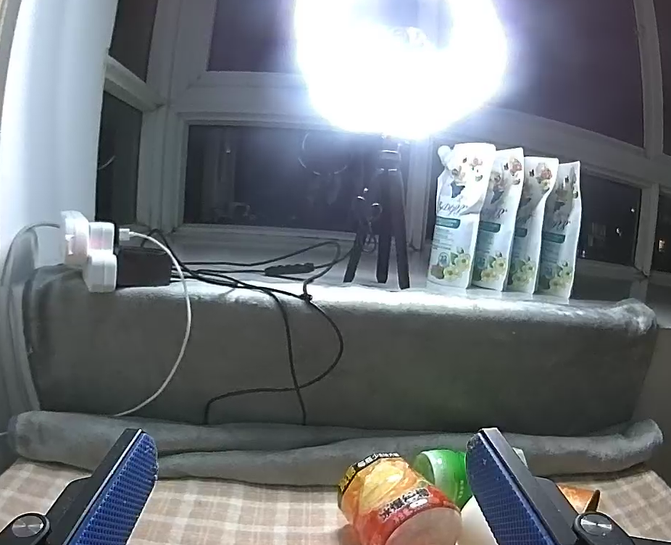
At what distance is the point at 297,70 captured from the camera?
1139 mm

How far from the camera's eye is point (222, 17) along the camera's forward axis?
1090 millimetres

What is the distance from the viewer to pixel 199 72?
42.93 inches

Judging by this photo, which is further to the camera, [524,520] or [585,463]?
[585,463]

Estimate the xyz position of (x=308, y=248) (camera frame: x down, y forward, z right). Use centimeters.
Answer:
(-6.3, 118.6, -7.2)

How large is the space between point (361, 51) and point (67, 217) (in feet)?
1.331

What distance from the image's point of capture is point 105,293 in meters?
0.438

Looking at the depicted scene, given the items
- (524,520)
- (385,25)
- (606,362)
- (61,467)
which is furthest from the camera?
(385,25)

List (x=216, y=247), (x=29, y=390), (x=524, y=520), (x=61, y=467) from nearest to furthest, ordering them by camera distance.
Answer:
(x=524, y=520) → (x=61, y=467) → (x=29, y=390) → (x=216, y=247)

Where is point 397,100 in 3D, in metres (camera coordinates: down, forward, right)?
(-0.218, 0.532, 0.079)

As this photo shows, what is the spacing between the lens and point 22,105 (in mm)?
439

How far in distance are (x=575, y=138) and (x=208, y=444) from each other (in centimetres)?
134.3

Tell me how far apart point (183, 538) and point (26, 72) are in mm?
577

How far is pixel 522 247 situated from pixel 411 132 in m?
0.270

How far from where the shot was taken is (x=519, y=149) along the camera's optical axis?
617 millimetres

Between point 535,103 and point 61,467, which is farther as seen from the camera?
point 535,103

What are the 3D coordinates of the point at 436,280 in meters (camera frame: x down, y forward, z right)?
(0.010, 0.673, 0.155)

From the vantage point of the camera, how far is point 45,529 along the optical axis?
0.058m

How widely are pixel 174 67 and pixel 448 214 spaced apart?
0.872 metres

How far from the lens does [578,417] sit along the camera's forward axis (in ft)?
1.677

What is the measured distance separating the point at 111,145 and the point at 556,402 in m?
1.051

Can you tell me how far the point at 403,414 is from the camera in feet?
1.592

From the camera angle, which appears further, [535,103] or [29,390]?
[535,103]
